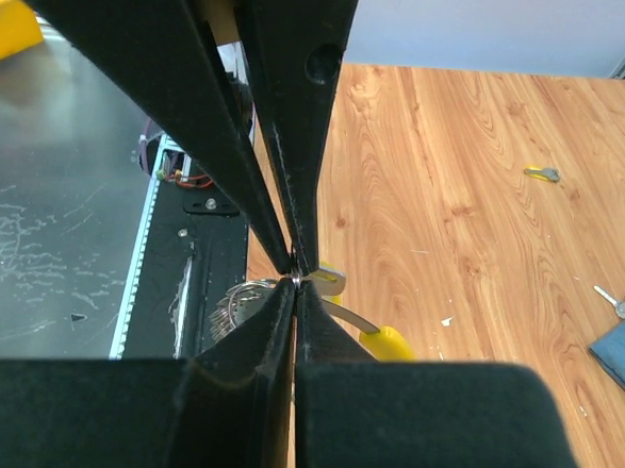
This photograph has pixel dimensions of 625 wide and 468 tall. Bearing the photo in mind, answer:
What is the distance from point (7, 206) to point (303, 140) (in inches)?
21.29

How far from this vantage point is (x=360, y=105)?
66.7 cm

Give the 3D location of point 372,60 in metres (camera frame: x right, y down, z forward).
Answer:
(0.114, -0.331, 0.785)

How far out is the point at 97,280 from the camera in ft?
1.496

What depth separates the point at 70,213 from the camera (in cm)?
50.2

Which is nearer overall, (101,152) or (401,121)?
(101,152)

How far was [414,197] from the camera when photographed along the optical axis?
568mm

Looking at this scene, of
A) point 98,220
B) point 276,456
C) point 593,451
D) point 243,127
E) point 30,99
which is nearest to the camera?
point 276,456

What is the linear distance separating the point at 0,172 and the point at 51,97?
0.500 ft

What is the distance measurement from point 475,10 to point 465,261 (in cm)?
47.6

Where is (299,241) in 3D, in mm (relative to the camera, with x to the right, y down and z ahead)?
(-4, 3, 130)

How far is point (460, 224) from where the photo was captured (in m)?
0.547

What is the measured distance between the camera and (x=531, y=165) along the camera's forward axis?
62.3 centimetres

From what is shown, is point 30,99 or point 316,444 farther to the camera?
point 30,99

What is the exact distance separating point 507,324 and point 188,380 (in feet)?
1.657

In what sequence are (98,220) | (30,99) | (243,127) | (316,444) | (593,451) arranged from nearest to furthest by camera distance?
(316,444)
(243,127)
(593,451)
(98,220)
(30,99)

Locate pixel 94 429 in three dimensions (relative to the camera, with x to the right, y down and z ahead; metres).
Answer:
(-0.016, 0.014, 0.030)

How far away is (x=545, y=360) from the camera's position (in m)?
0.451

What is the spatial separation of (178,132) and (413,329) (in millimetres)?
416

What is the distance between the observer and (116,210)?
51.0 centimetres

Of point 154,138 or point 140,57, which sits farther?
point 154,138

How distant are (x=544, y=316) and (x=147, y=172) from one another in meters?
0.527

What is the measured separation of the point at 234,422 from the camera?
0.160 ft
